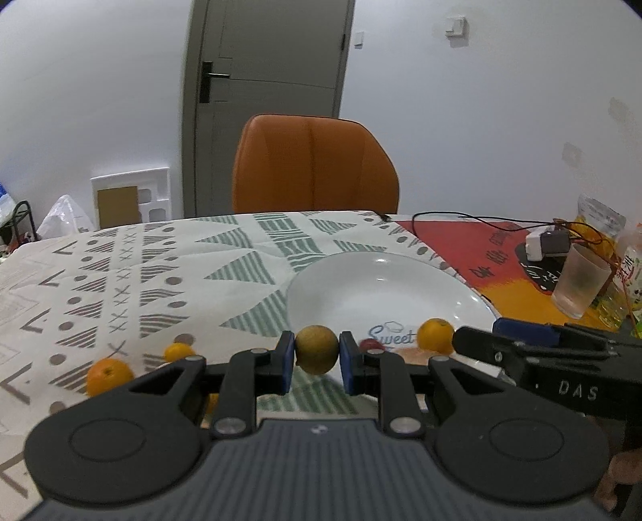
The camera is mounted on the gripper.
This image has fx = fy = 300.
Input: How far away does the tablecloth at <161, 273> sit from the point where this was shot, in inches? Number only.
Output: 12.3
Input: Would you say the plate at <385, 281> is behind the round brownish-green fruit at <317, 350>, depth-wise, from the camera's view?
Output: Yes.
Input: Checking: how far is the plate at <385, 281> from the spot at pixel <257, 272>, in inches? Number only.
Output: 5.7
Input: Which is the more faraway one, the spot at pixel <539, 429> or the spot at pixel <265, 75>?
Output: spot at pixel <265, 75>
